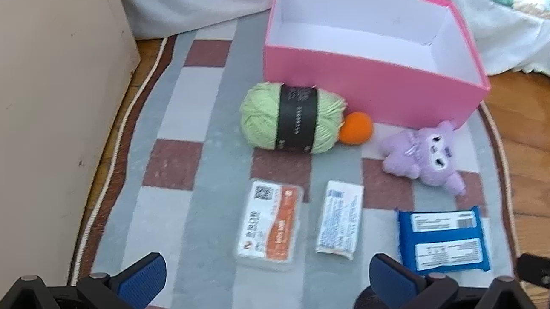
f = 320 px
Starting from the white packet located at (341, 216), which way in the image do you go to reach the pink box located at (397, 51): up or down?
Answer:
up
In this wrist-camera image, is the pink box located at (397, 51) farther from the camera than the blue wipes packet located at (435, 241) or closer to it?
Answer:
farther
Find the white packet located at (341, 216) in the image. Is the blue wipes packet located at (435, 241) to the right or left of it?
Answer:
right
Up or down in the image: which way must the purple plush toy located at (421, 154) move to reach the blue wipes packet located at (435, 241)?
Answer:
down
